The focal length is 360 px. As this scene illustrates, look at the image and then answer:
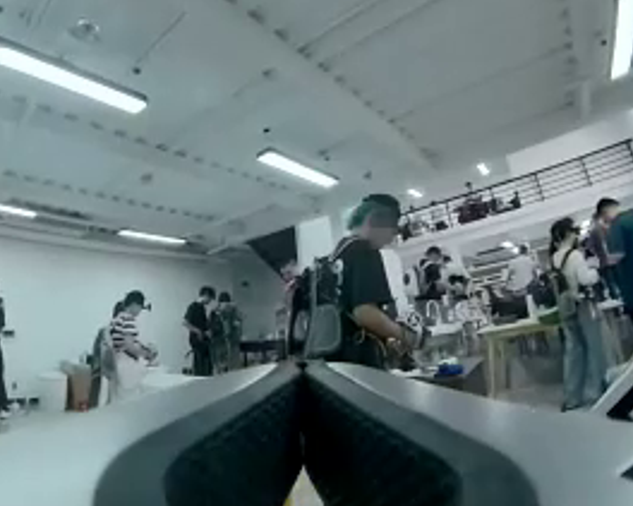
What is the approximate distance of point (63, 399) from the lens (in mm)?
4430

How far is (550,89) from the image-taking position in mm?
3131

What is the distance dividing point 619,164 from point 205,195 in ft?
19.880

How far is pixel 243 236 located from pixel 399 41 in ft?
11.094

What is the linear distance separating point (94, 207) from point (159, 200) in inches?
34.89

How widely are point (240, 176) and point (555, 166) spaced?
14.588 feet

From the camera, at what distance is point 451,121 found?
142.50 inches

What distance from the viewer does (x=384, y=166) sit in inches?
180.13

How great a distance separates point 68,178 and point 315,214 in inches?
126.12

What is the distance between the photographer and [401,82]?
2.850m

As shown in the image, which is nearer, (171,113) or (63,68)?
(63,68)

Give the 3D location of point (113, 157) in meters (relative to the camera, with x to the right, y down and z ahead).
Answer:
(-2.170, -0.974, 3.444)

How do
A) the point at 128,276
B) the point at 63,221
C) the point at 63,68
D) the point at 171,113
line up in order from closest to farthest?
1. the point at 63,68
2. the point at 171,113
3. the point at 63,221
4. the point at 128,276

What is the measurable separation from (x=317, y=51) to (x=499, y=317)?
3471 mm

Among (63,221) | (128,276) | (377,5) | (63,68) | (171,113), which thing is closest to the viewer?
(63,68)

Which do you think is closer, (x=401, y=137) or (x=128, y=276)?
(x=401, y=137)

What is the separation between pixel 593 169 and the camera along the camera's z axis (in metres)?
4.582

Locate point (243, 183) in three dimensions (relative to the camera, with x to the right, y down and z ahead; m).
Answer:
(-0.944, -0.884, 4.538)

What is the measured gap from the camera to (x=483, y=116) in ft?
11.655

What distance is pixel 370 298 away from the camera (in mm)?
1467

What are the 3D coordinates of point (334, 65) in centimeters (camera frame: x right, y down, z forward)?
(15.2, -143.7, 255.2)

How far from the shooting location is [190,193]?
4.653 meters

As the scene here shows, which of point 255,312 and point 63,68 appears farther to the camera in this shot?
point 255,312
